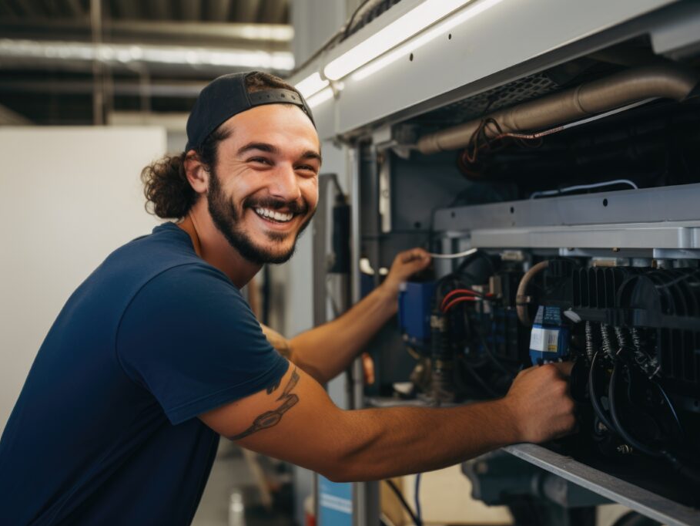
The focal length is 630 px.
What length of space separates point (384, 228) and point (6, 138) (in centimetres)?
230

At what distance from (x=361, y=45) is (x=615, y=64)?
0.42 metres

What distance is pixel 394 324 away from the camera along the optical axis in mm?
1574

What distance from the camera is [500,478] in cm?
169

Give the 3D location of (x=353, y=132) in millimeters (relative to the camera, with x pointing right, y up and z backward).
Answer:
(8, 287, -1387)

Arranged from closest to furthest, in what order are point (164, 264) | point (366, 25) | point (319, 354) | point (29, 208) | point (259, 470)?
point (164, 264), point (366, 25), point (319, 354), point (29, 208), point (259, 470)

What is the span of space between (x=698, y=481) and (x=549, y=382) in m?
0.24

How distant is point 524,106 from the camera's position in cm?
108

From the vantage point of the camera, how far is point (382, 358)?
1.58m

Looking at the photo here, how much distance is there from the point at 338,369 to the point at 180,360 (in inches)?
26.1

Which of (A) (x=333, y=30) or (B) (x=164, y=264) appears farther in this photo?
(A) (x=333, y=30)

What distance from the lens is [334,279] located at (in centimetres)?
161

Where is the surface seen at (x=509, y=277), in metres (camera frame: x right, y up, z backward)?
(0.30, -0.03, -1.18)

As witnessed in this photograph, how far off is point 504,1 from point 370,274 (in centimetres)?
84

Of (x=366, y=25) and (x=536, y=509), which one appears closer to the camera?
(x=366, y=25)

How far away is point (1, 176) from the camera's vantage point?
2989mm

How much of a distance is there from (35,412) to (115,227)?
217 cm

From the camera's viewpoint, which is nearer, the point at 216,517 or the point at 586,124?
the point at 586,124

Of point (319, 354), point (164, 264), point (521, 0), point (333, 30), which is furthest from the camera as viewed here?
point (333, 30)

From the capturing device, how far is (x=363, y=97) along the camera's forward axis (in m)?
1.27

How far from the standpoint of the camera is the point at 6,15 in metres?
4.10

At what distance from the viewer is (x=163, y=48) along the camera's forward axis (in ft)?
12.4

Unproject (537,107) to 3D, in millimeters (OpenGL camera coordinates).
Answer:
(307, 253, -1033)
